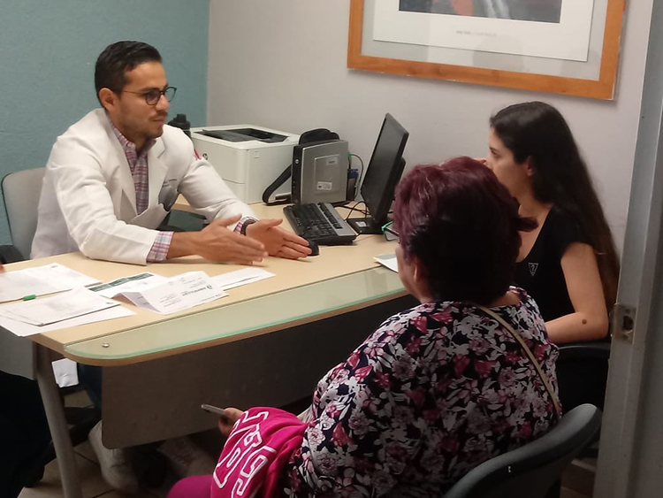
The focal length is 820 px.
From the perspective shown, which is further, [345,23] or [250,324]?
[345,23]

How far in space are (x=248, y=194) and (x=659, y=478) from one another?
186 centimetres

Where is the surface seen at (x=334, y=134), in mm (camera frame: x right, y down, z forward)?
(12, -445, 3186)

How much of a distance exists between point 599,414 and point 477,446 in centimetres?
24

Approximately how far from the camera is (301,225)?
2.75 meters

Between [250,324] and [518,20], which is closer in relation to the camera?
[250,324]

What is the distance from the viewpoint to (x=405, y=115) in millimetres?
3033

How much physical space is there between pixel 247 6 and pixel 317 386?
2.46 m

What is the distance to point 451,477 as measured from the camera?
1.27 m

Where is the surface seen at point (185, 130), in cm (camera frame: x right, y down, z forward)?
(-58, -47, 323)

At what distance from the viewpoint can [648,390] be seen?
1601mm

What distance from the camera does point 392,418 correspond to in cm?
123

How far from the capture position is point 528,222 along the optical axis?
1361 mm

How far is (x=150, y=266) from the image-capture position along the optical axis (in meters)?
2.30

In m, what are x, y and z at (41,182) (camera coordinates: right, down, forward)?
(-0.93, -0.21, 2.63)

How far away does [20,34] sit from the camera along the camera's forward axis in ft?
9.89

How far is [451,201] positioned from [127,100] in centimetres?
155

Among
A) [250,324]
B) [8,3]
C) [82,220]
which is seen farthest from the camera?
[8,3]

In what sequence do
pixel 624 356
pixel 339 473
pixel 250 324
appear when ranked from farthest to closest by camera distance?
pixel 250 324
pixel 624 356
pixel 339 473

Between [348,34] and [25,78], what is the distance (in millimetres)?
1223

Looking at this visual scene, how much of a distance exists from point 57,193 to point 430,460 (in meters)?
1.57

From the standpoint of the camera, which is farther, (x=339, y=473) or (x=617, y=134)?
(x=617, y=134)

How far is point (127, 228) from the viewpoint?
2.32m
